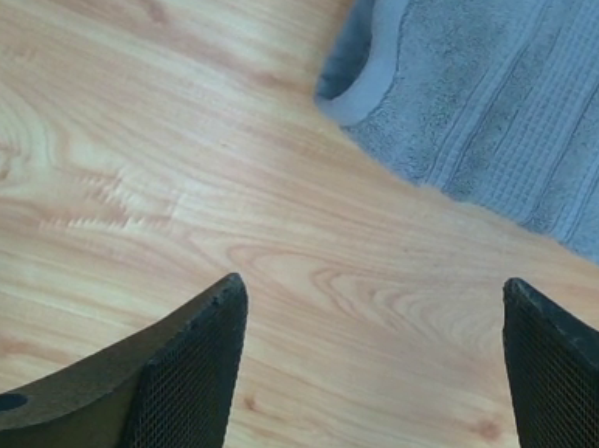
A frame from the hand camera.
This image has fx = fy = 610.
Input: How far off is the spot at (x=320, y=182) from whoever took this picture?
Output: I'd estimate 0.287 m.
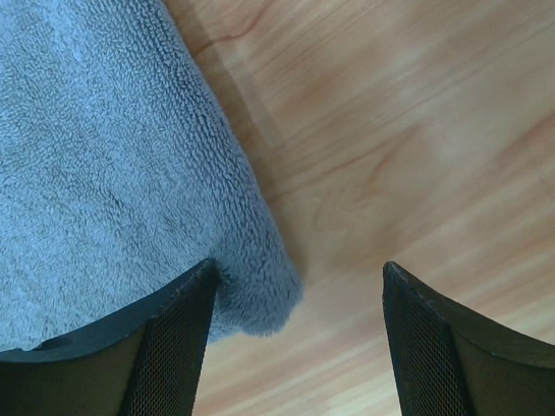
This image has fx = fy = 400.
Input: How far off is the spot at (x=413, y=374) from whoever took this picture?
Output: I'd estimate 0.104 m.
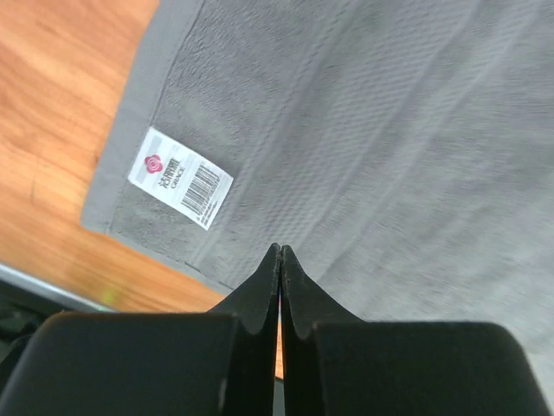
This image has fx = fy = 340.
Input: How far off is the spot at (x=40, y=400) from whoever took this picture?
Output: I'd estimate 0.029 m.
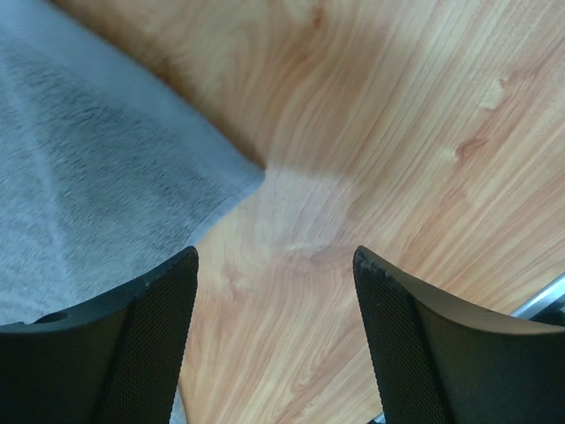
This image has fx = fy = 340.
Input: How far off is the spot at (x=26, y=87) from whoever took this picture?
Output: I'd estimate 0.128 m.
